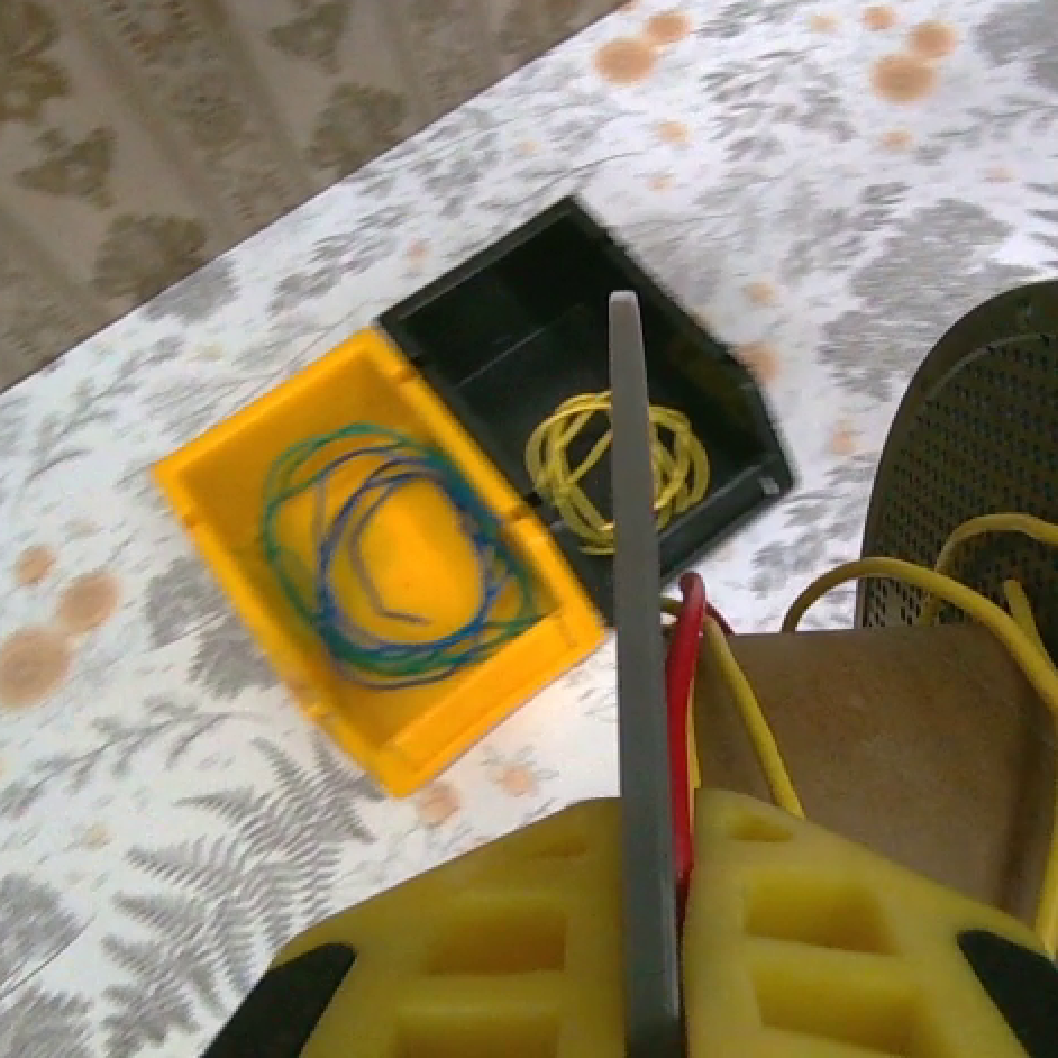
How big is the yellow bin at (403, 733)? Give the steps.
Physical size ≈ 18.2 cm
Edge pixels: (274, 392), (493, 724)
Apparent size = √((493 - 274)² + (724 - 392)²) = 398 px
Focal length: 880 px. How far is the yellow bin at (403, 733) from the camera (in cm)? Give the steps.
Distance = focal length · physical size / apparent size = 880 · 18.2 / 398 = 40.2 cm
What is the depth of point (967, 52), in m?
0.574
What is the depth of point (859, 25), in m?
0.584
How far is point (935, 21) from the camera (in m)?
0.585
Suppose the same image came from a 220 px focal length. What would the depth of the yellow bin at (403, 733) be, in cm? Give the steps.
Distance = focal length · physical size / apparent size = 220 · 18.2 / 398 = 10.1 cm
